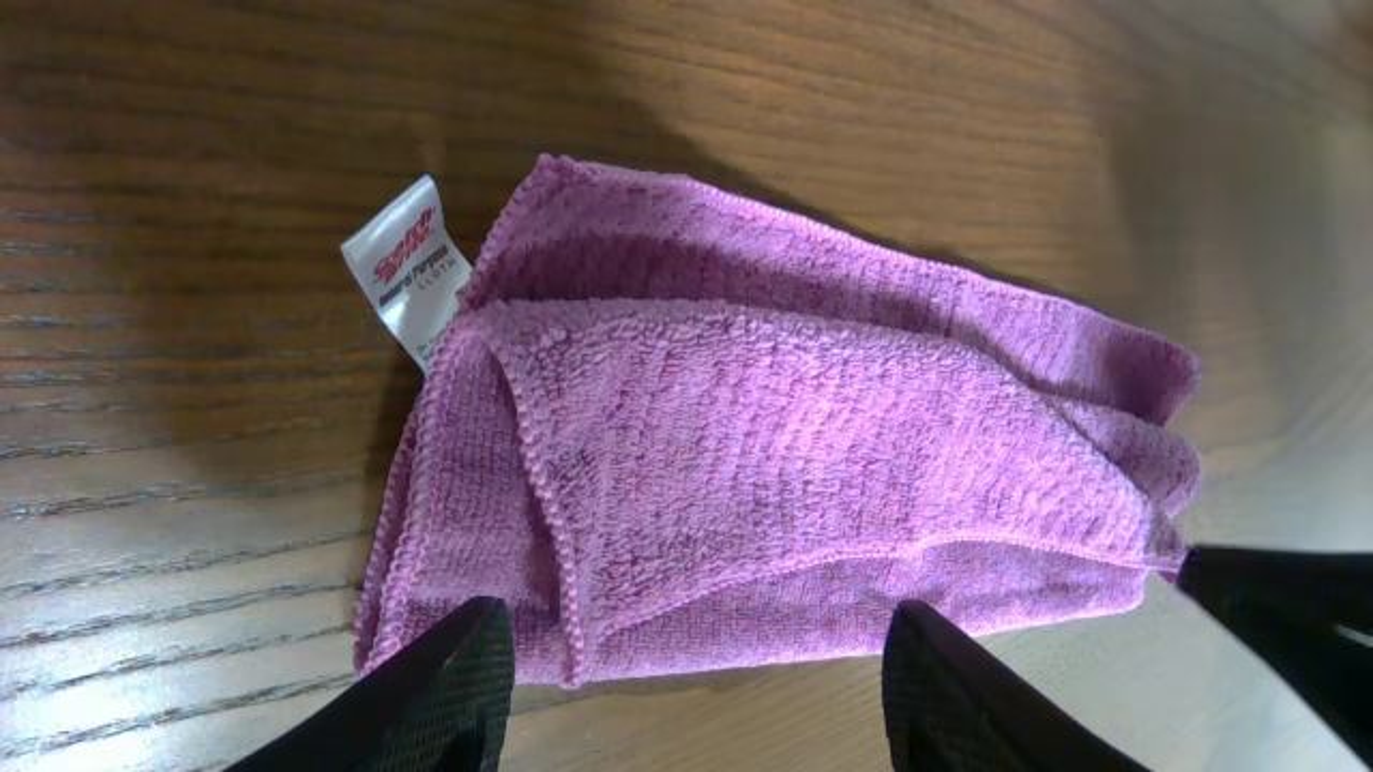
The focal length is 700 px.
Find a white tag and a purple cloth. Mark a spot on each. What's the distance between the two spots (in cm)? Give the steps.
White tag: at (408, 264), depth ≈ 13.8 cm
Purple cloth: at (764, 429), depth ≈ 16.7 cm
Gap across the image ≈ 8.2 cm
Depth gap = 16.7 - 13.8 = 2.9 cm
Total distance = √(gap across the image² + depth gap²) = √(8.2² + 2.9²) = 8.7 cm
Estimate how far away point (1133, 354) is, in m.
0.276
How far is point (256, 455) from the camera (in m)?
0.129
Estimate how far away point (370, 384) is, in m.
0.138
